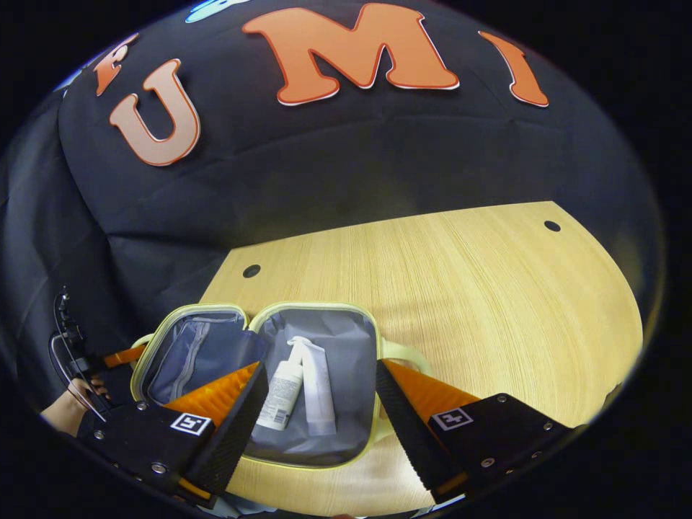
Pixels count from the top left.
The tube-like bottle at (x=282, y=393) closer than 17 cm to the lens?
no
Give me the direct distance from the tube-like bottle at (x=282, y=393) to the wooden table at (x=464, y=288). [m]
approx. 0.376 m
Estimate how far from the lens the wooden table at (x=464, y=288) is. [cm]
approx. 40.2 cm
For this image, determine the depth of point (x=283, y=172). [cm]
approx. 46.7 cm
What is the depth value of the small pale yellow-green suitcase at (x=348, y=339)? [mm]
approx. 355 mm
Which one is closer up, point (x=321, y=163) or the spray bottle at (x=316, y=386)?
the spray bottle at (x=316, y=386)
